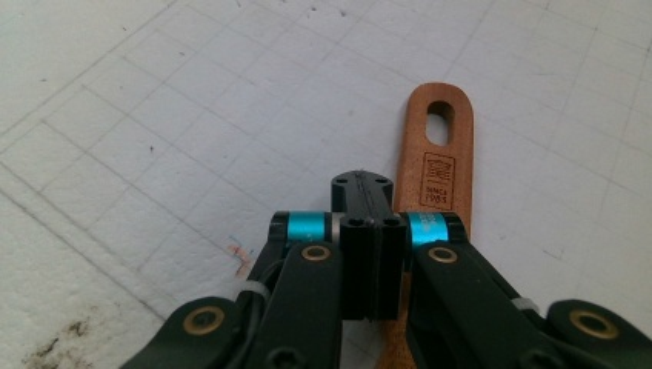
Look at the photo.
distance from camera to the spot at pixel (x=239, y=26)?
Around 149 millimetres.
For this photo, is the spot at pixel (x=325, y=226) or the spot at pixel (x=588, y=108) closer to the camera?
The spot at pixel (x=325, y=226).
For this image, determine the depth of the spot at pixel (x=491, y=140).
Around 128 millimetres.
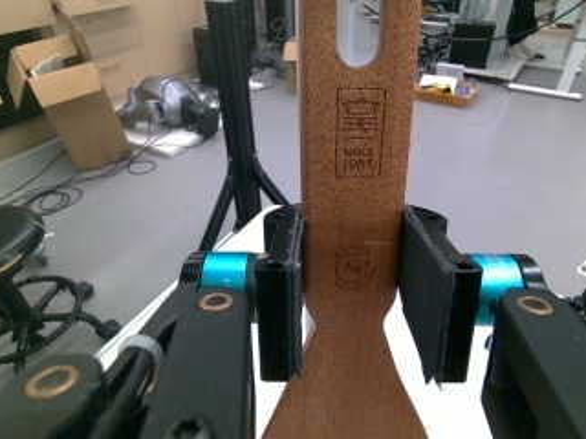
distance from camera to the spot at pixel (x=119, y=277)?
Around 1466 millimetres.
For this photo, is the spot at pixel (x=129, y=139) or the spot at pixel (x=557, y=72) closer to the camera?
The spot at pixel (x=129, y=139).
For this image, determine the depth of the spot at pixel (x=341, y=127).
Around 89 millimetres.
